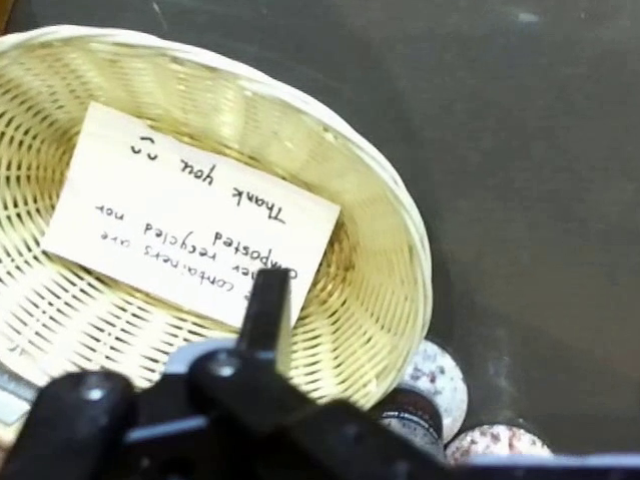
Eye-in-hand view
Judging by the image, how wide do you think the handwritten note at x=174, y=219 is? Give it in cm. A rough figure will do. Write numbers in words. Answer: Seven centimetres.
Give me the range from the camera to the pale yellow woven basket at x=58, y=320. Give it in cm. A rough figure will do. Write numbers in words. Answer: Thirty-four centimetres.
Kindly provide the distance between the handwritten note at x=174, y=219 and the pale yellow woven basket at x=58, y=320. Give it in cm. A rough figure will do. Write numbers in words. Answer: Seven centimetres.
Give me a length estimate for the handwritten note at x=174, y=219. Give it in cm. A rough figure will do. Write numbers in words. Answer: Thirteen centimetres.
